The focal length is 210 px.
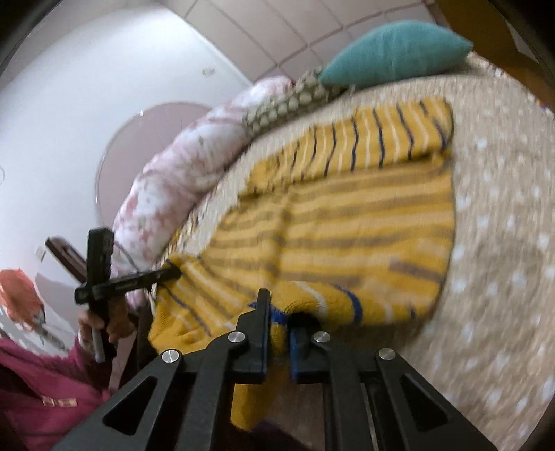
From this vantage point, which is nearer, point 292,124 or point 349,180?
point 349,180

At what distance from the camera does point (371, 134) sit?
0.883 feet

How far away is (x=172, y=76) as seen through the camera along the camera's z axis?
141.6 centimetres

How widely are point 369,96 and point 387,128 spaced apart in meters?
0.233

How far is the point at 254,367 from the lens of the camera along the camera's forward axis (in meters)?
0.067

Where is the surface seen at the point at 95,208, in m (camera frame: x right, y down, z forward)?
(-1.245, -0.216, 1.088)

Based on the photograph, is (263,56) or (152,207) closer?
(152,207)

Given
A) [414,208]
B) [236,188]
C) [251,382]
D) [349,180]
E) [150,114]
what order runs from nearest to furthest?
[251,382], [414,208], [349,180], [236,188], [150,114]

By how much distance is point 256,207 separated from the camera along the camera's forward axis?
0.391 m

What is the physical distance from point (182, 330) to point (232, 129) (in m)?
0.789

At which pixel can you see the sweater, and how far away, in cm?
[340, 229], 22.3 cm

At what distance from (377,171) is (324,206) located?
0.082 meters

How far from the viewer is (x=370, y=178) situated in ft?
0.765

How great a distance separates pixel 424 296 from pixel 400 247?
52 mm

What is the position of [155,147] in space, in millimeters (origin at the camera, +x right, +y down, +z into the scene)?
(-920, -714, 1359)

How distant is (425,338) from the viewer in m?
0.111

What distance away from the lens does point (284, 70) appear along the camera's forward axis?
5.864 feet

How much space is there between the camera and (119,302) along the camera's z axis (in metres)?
0.249
